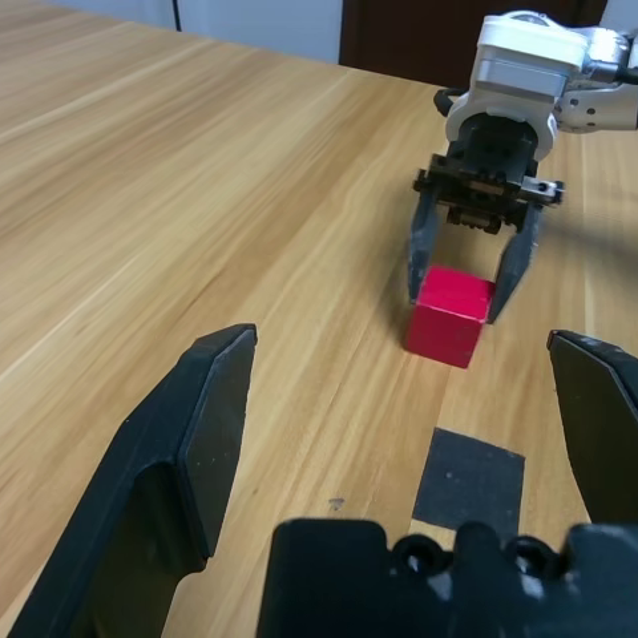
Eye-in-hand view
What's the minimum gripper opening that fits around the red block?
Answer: about 39 mm
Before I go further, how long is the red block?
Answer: about 56 mm
